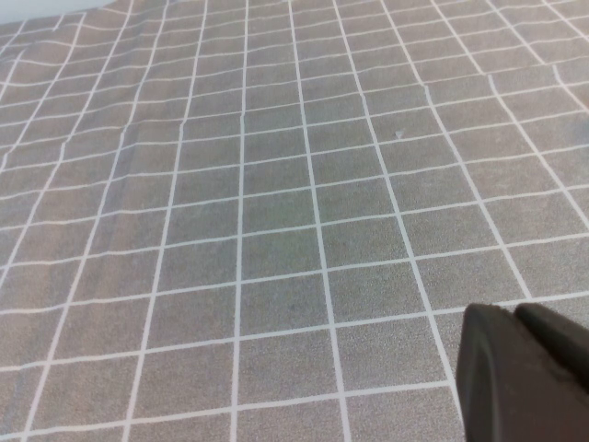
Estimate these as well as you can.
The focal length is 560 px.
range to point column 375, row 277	0.304 meters.
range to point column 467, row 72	0.467 meters.
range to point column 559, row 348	0.092 meters.
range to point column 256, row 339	0.282 meters.
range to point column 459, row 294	0.289 meters.
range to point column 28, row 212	0.387 meters.
